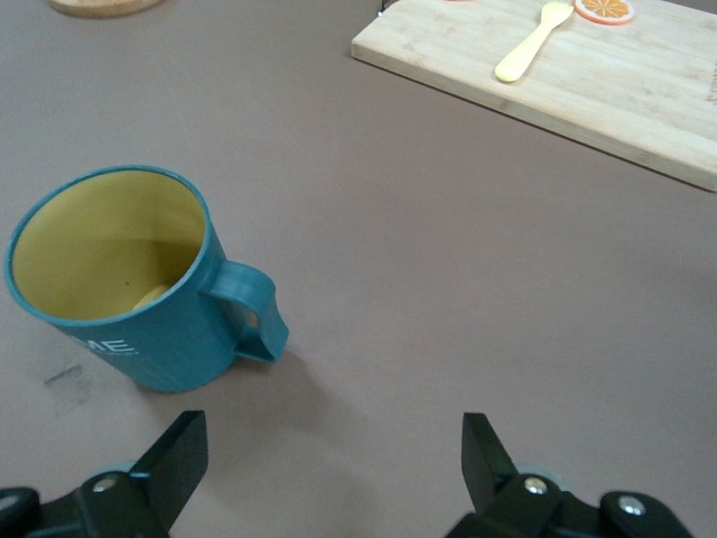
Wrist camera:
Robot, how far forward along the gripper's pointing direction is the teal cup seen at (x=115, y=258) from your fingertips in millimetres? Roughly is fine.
73 millimetres
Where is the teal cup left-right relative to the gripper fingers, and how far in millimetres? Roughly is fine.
left by 122 millimetres
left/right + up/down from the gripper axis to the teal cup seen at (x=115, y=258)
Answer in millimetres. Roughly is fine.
left by 122 millimetres, up by 64 millimetres
